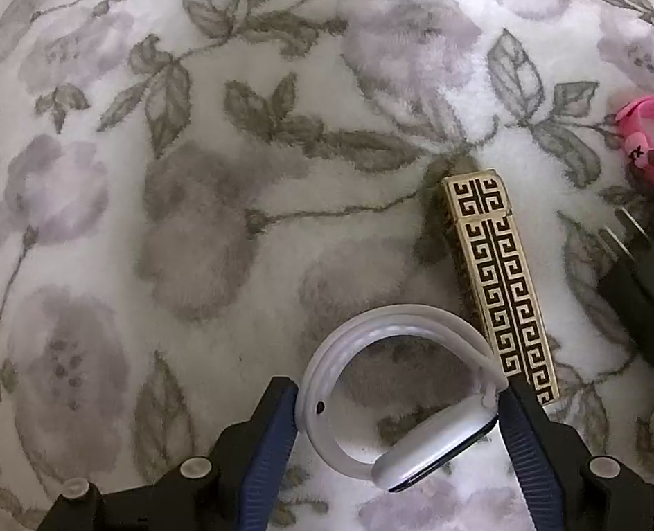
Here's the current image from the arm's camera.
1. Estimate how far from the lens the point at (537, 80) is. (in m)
Roughly 0.157 meters from the viewpoint.
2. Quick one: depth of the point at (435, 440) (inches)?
4.1 inches from the camera.
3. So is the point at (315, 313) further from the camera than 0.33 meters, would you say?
No
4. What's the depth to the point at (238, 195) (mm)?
I'd estimate 149 millimeters.
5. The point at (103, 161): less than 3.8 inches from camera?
No
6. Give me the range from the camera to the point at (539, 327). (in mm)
122 millimeters.
